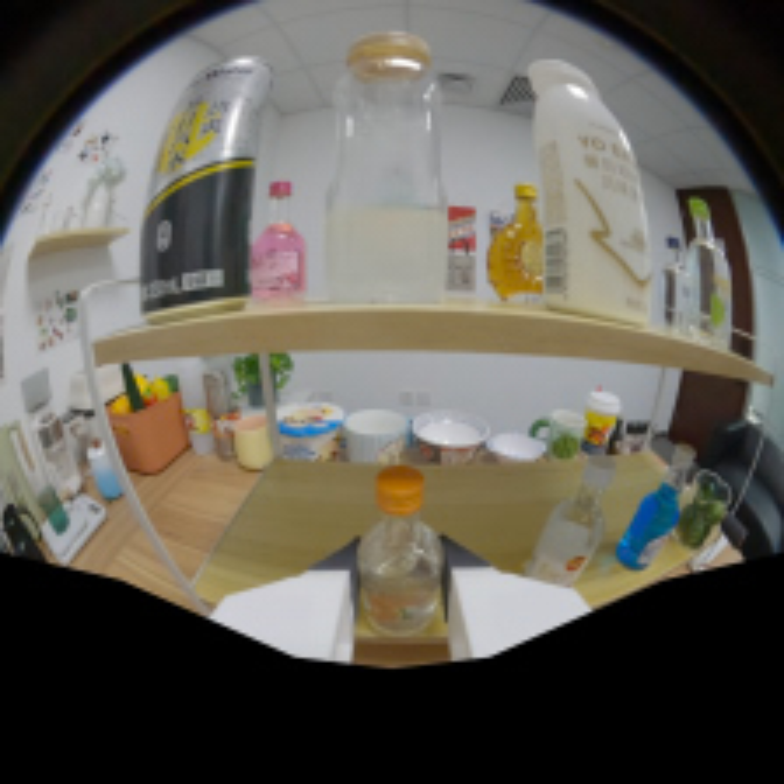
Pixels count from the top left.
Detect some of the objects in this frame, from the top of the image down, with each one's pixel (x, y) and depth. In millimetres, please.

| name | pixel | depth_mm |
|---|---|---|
| glass bottle | [516, 250] | 184 |
| pink bottle | [278, 253] | 188 |
| green potted plant | [246, 369] | 1240 |
| white mug | [379, 435] | 515 |
| white bowl | [442, 435] | 575 |
| orange basket | [148, 439] | 468 |
| white bowl | [512, 446] | 590 |
| glass bottle | [572, 530] | 131 |

